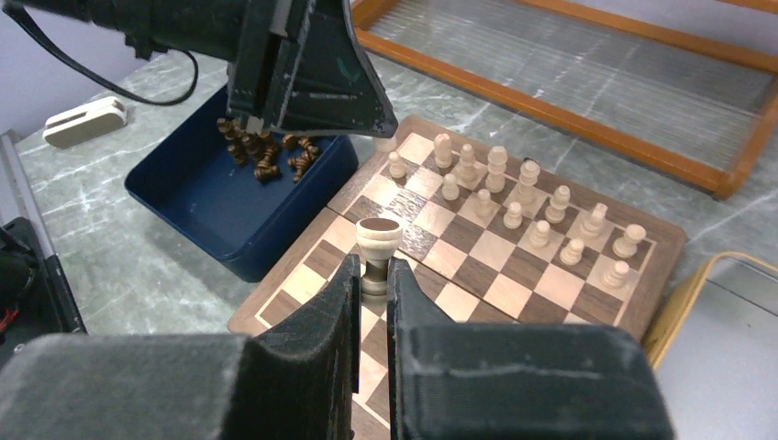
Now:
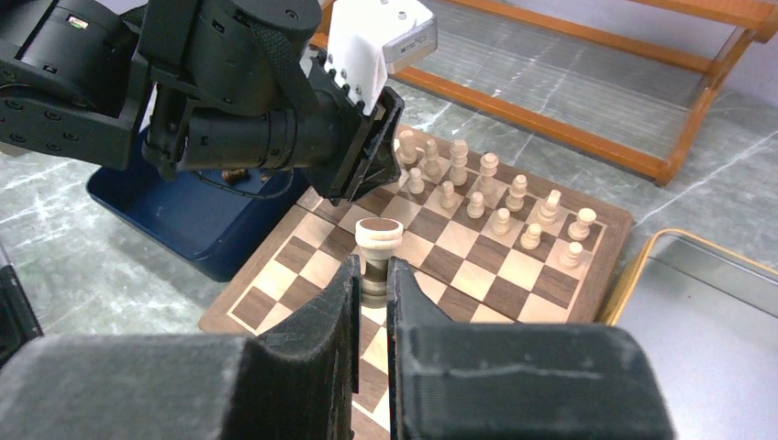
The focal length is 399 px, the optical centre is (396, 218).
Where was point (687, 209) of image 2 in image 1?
[750, 227]
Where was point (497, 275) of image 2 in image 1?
[534, 291]
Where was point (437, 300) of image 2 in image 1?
[468, 313]
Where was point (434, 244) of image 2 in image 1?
[467, 255]
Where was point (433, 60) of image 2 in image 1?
[472, 56]
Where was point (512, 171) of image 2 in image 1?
[553, 179]
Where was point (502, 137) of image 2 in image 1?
[543, 141]
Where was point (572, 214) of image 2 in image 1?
[618, 228]
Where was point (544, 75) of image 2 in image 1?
[591, 74]
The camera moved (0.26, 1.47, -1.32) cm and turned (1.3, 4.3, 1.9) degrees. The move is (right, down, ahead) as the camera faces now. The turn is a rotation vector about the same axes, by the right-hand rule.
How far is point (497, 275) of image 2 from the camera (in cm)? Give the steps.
In image 1: (534, 291)
Lens distortion: small
Corrected for the turn = (534, 291) rotated by (-1.3, -4.3, -1.9) degrees = (504, 295)
Shift in y = 295 − 275 = 20 px
Pixels from centre = 295 − 218 = 77 px
Depth = (focal length × move down − pixels from centre × move ahead) / shift = (399 × 1.47 − 77 × (-1.32)) / 20 = (586.53 − (-101.64)) / 20 = 688.17 / 20 = 34.4 cm
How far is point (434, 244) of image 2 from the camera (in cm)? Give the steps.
In image 1: (467, 255)
Lens distortion: small
Corrected for the turn = (467, 255) rotated by (-1.3, -4.3, -1.9) degrees = (438, 262)
Shift in y = 262 − 244 = 18 px
Pixels from centre = 262 − 218 = 44 px
Depth = (focal length × move down − pixels from centre × move ahead) / shift = (399 × 1.47 − 44 × (-1.32)) / 18 = (586.53 − (-58.08)) / 18 = 644.61 / 18 = 35.8 cm
